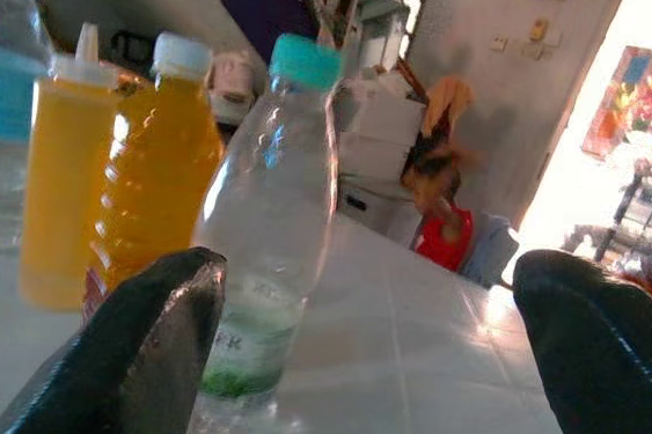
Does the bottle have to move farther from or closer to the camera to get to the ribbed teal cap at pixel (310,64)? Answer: closer
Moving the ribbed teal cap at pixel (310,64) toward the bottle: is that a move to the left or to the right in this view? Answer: left
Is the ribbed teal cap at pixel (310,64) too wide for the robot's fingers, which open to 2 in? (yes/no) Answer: no
